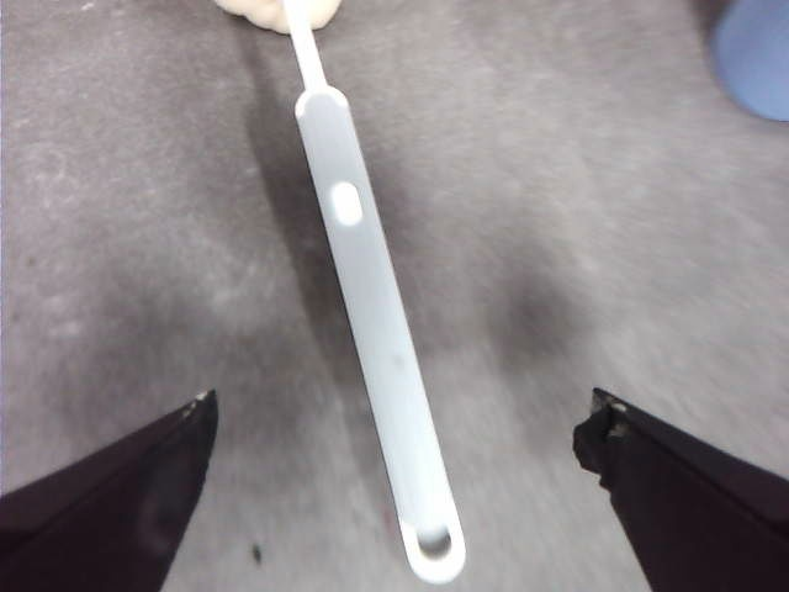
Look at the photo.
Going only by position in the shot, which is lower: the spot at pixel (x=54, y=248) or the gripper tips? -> the gripper tips
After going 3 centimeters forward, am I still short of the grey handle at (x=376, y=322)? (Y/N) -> Y
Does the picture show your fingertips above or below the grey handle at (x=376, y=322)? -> below
